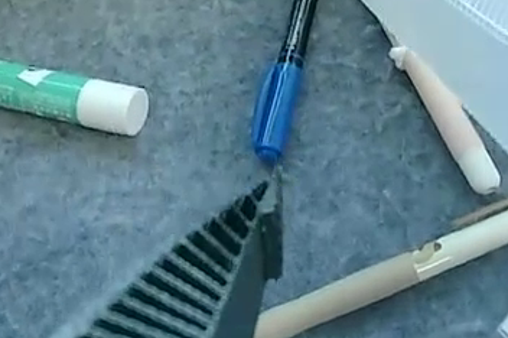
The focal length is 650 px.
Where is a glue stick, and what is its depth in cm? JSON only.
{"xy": [51, 94], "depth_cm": 27.3}
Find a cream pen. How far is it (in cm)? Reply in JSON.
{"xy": [416, 267], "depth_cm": 22.5}
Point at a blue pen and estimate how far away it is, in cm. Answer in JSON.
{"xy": [279, 94], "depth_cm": 26.7}
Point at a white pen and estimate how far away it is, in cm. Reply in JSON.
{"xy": [445, 120], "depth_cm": 25.5}
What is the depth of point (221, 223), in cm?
11.5
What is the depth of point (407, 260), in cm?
22.6
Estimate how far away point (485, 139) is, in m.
0.256
